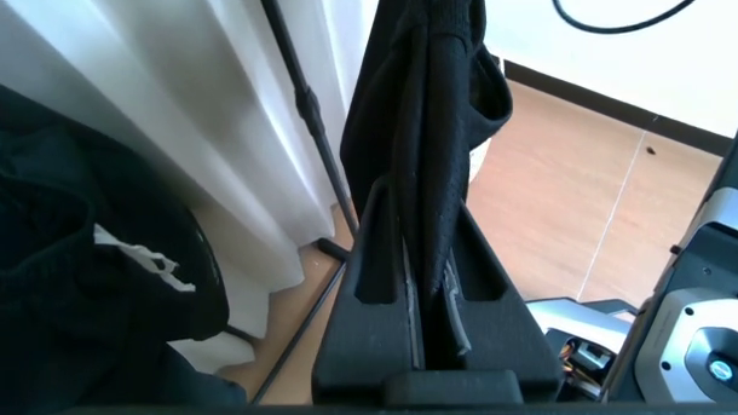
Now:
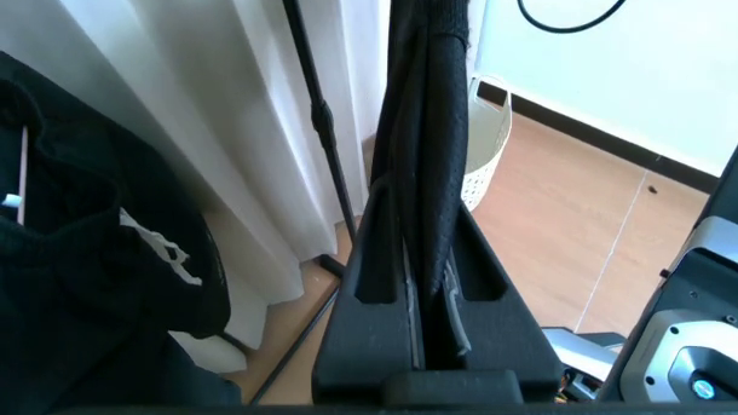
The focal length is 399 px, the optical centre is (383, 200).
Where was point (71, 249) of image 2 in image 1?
[42, 279]
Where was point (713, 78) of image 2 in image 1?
[712, 30]
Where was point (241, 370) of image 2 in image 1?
[248, 362]
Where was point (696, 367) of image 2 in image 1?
[712, 348]
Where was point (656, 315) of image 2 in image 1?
[669, 295]
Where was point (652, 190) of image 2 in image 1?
[650, 151]
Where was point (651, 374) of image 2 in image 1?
[667, 359]
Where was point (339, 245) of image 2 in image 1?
[336, 227]
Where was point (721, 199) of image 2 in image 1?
[734, 166]
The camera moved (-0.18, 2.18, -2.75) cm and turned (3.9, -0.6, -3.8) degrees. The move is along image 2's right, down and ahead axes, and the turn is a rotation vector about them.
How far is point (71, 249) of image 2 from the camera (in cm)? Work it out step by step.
Match in image 1: (42, 279)
Lens distortion: small
With the camera's turn undone = (42, 279) rotated by (-3.9, 0.6, 3.8) degrees = (39, 284)
Disparity in y = 284 - 249 = 35 px
Pixels from centre = 284 - 200 = 84 px
Depth = (focal length × move down - pixels from centre × move ahead) / disparity = (399 × 2.18 - 84 × (-2.75)) / 35 = (869.82 - (-231)) / 35 = 1100.82 / 35 = 31.5 cm
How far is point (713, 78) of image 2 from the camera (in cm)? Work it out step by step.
Match in image 1: (712, 30)
Lens distortion: small
With the camera's turn undone = (712, 30) rotated by (-3.9, 0.6, 3.8) degrees = (720, 82)
Disparity in x = 720 - 713 = 7 px, too small to triangulate
Estimated depth ≈ 114.3 cm
